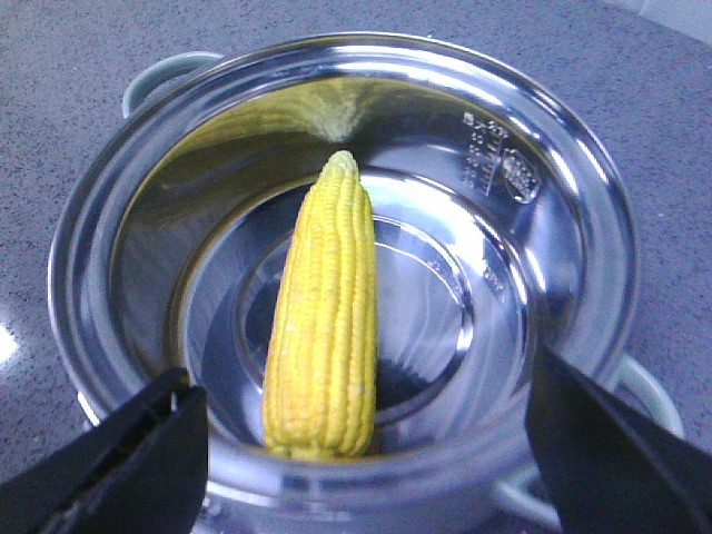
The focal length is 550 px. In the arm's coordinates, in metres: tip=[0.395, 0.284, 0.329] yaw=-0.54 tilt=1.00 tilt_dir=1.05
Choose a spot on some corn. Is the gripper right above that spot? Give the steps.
Corn: pixel (319, 375)
Where the gripper would land: (374, 489)
Gap right in the image: about -0.021 m
Gap up in the image: about 0.046 m
Image right, in the arm's axes = (cos(yaw), sin(yaw)) = (cos(-0.54), sin(-0.54)) = (0.858, -0.514)
Image up, in the arm's axes = (-sin(yaw), cos(yaw)) = (0.514, 0.858)
Move = gap right * image right + gap up * image up = -0.021 * (0.858, -0.514) + 0.046 * (0.514, 0.858) = (0.006, 0.050) m
Goal = tip + move = (0.395, 0.284) + (0.006, 0.050) = (0.401, 0.334) m
Distance to move = sqrt(0.006^2 + 0.050^2) = 0.050 m
Lined up (within 0.02 m)? 0.050 >= 0.02, so no
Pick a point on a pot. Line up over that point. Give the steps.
Pot: pixel (505, 236)
Where the gripper would land: (374, 489)
Gap right in the image: about 0.074 m
Gap up in the image: about 0.139 m
Image right, in the arm's axes = (cos(yaw), sin(yaw)) = (cos(-0.54), sin(-0.54)) = (0.858, -0.514)
Image up, in the arm's axes = (-sin(yaw), cos(yaw)) = (0.514, 0.858)
Move = gap right * image right + gap up * image up = 0.074 * (0.858, -0.514) + 0.139 * (0.514, 0.858) = (0.135, 0.081) m
Goal = tip + move = (0.395, 0.284) + (0.135, 0.081) = (0.530, 0.365) m
Distance to move = sqrt(0.135^2 + 0.081^2) = 0.157 m
Lined up before the move (within 0.02 m)? 0.157 >= 0.02, so no
